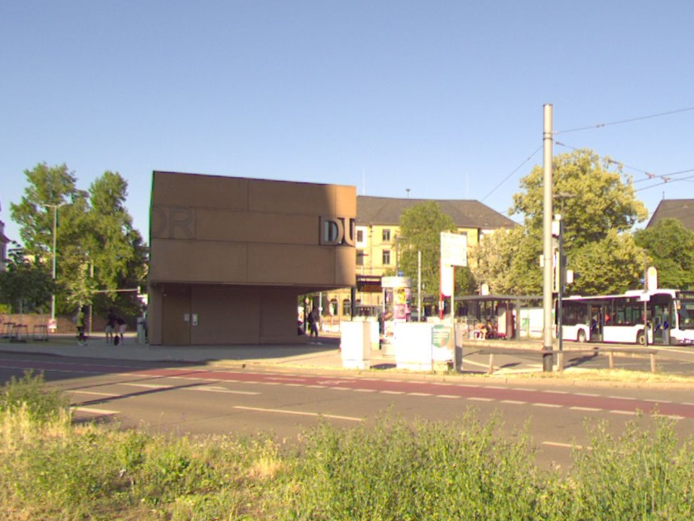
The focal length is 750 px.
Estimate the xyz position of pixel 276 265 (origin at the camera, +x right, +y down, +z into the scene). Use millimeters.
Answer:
(-3175, 216, 35236)

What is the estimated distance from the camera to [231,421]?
11.8 m

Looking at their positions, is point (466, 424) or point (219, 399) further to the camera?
point (219, 399)

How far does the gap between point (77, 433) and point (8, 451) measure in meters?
1.22

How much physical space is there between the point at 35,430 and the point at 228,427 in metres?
2.40

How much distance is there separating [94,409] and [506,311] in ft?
118

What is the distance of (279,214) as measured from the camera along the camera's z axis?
3547 cm

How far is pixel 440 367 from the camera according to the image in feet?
63.5

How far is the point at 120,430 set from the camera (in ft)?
36.9

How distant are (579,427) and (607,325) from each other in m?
32.4

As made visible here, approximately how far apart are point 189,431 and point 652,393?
29.5 feet

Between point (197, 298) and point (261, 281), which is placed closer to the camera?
point (261, 281)

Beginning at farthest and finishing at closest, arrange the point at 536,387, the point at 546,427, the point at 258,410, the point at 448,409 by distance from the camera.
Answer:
1. the point at 536,387
2. the point at 258,410
3. the point at 448,409
4. the point at 546,427

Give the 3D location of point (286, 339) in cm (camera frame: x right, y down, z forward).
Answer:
(-301, 394, 3907)

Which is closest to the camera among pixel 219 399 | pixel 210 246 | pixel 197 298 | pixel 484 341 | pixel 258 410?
pixel 258 410

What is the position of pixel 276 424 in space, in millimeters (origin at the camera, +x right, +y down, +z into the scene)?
(-1011, 2305, 11022)

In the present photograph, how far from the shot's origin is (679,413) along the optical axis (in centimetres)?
1146

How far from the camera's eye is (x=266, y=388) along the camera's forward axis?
16691 mm

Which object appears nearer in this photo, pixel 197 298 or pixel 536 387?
pixel 536 387

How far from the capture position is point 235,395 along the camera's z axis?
604 inches

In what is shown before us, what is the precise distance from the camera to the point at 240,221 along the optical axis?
35.0 metres

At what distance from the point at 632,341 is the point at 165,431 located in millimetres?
32360

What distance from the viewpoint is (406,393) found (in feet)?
48.9
